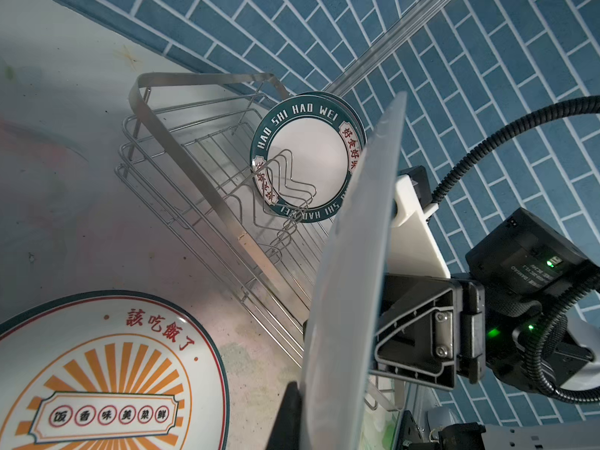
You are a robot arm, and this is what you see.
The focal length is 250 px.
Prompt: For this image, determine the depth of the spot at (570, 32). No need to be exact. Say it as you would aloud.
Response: Five hundred fifteen millimetres

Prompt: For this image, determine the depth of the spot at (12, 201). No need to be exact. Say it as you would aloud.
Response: One hundred ninety-nine millimetres

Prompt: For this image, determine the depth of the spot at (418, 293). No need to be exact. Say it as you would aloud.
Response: One hundred sixty-two millimetres

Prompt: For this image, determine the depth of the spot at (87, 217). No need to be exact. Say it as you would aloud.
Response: Two hundred thirty-one millimetres

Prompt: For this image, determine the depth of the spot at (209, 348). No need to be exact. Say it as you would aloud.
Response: Two hundred forty millimetres

